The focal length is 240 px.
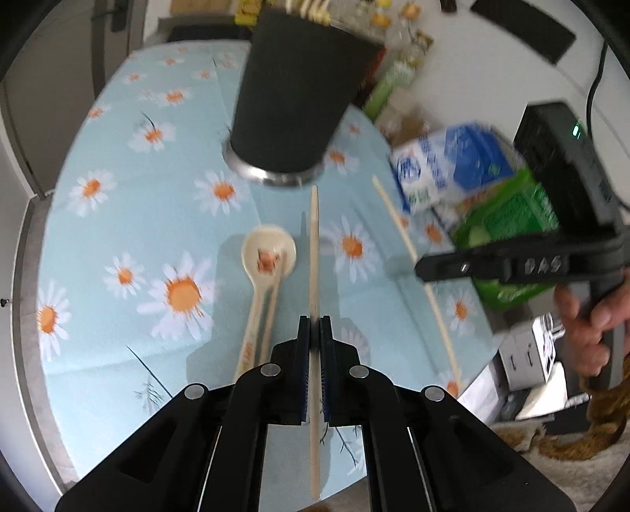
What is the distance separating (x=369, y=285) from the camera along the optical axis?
219 mm

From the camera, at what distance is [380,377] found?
74 millimetres

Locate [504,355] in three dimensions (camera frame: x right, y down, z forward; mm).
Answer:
(1405, 687, 1305)

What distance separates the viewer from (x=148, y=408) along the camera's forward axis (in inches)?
4.39

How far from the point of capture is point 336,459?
0.453 ft

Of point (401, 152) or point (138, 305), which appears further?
point (401, 152)

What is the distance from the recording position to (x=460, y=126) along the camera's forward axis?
0.851ft

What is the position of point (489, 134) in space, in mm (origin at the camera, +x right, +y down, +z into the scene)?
(241, -179, 237)

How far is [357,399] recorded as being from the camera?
6.9 centimetres

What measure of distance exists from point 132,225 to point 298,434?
211mm

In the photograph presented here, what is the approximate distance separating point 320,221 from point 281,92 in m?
0.125

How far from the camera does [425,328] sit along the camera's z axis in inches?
8.64

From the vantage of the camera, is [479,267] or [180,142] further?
[180,142]

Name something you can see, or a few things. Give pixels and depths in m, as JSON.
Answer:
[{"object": "cream ceramic spoon", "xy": [267, 256], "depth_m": 0.190}, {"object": "black utensil holder", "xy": [295, 99], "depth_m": 0.156}]

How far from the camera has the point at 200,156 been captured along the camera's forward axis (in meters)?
0.218

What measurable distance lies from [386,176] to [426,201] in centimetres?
6.6

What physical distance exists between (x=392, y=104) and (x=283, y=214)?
0.895ft

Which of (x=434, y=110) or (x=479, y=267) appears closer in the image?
(x=479, y=267)
